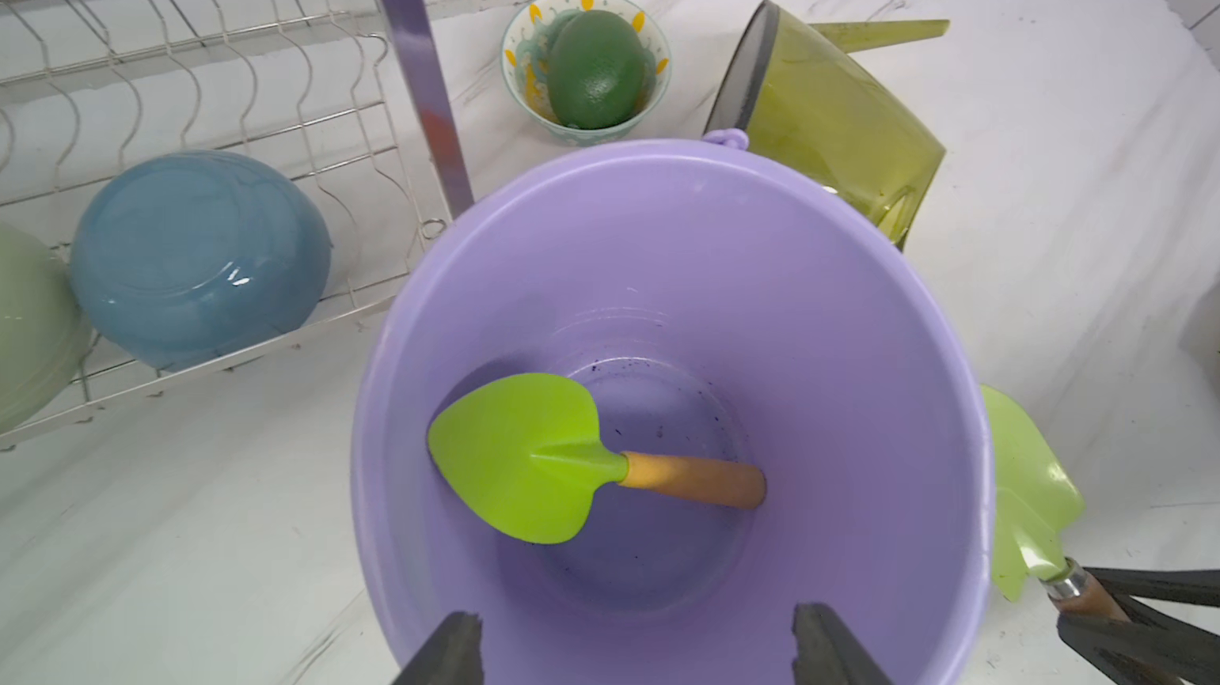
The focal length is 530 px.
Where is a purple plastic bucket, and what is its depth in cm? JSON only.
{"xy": [861, 346], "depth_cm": 21.7}
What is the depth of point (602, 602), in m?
0.30
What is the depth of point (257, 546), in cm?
29.8
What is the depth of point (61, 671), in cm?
27.1
